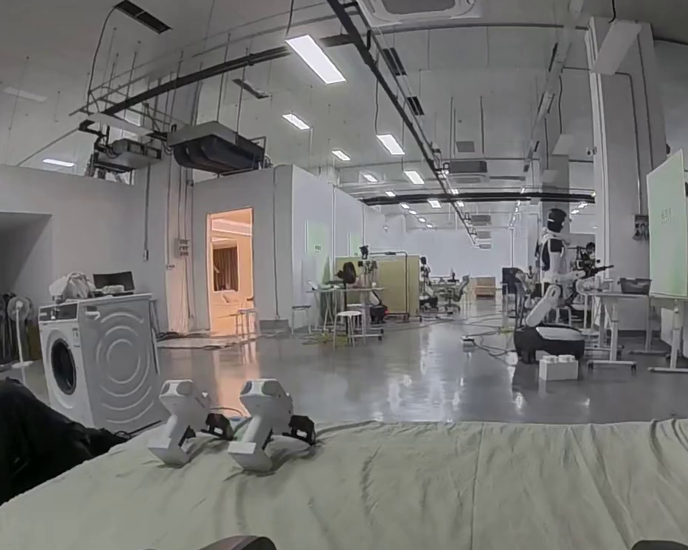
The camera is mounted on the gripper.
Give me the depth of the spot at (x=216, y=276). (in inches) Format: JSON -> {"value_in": 310.1}
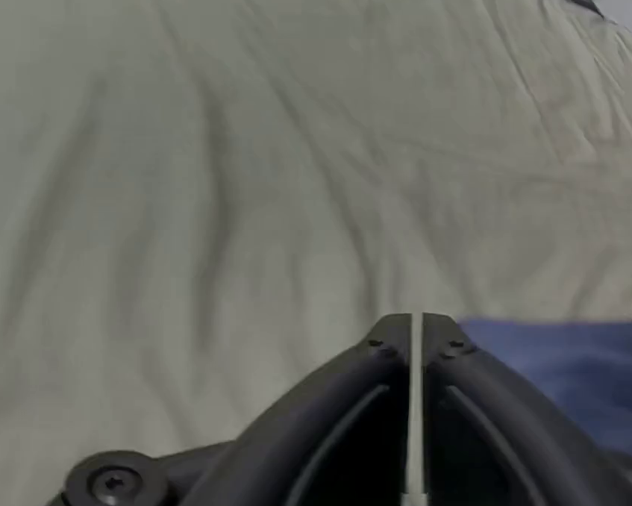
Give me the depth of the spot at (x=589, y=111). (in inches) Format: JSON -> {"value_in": 18.0}
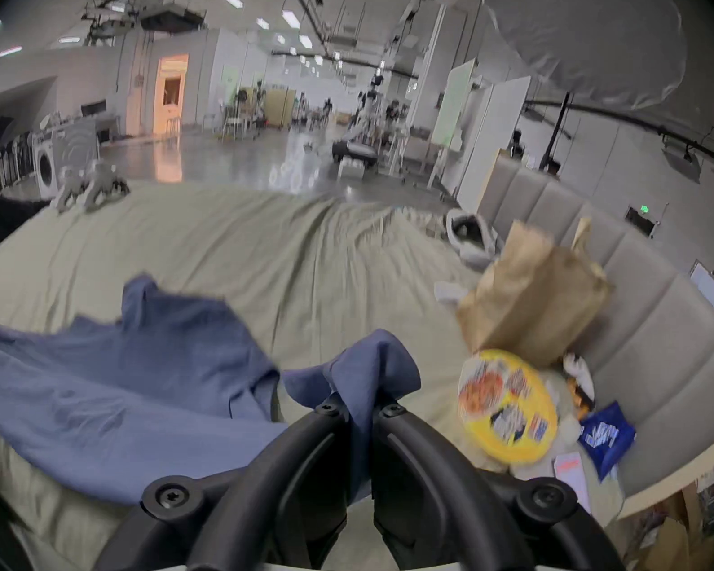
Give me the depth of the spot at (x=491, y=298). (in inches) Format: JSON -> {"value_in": 15.4}
